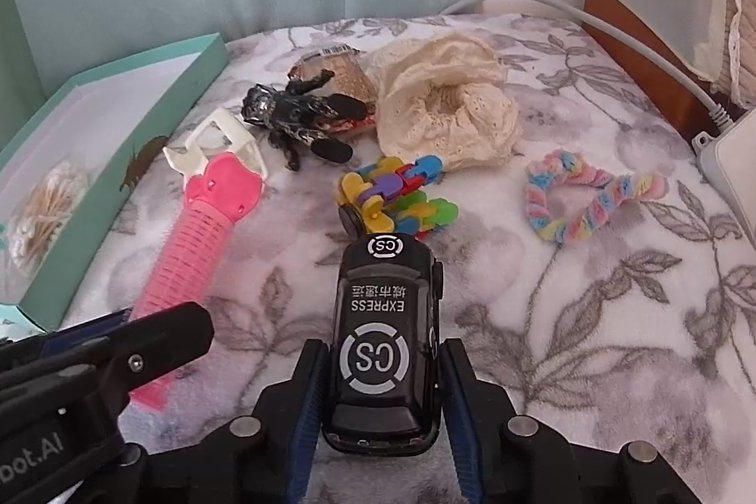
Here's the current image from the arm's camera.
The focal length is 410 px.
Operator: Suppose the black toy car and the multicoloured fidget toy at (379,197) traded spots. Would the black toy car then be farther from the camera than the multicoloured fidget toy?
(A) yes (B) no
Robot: A
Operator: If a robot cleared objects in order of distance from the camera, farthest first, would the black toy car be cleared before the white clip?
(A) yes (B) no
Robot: B
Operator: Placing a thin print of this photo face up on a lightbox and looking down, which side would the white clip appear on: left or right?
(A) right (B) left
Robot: B
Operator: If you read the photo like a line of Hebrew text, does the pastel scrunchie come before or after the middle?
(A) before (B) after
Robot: A
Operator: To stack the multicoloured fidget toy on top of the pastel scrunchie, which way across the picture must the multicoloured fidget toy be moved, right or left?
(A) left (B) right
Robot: B
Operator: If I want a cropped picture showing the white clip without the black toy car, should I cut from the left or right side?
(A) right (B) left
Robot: A
